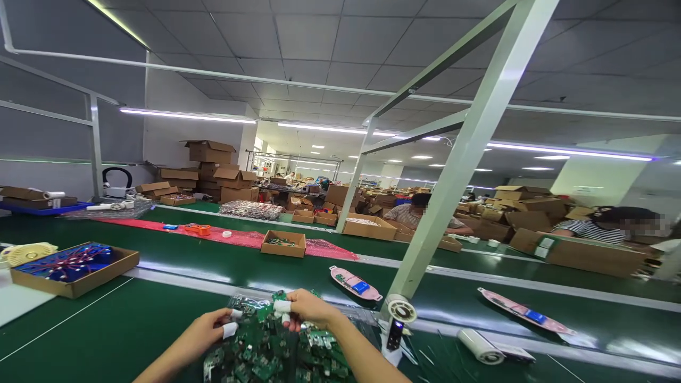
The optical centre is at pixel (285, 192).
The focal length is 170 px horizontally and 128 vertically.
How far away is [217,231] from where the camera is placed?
1015 mm

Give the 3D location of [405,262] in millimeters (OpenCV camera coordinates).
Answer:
(340, 262, 473)

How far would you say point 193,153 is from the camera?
3104mm

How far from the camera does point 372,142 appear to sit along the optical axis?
1014 millimetres

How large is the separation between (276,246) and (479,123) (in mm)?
836

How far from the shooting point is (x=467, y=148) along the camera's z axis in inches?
14.46

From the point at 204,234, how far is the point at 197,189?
2.655 m

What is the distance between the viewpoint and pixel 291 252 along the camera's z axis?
2.648 ft

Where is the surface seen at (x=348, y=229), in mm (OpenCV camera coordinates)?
(472, 362, 1257)

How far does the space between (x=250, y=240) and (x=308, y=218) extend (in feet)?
2.069

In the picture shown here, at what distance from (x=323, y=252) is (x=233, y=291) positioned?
0.506 metres

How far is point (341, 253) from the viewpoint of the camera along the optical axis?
90.0 cm

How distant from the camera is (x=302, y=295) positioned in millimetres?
357

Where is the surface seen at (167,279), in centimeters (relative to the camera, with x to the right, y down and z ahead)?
(-40.0, 39.0, 56.6)

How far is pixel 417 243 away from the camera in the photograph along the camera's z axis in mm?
443

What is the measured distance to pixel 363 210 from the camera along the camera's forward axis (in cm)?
381.7
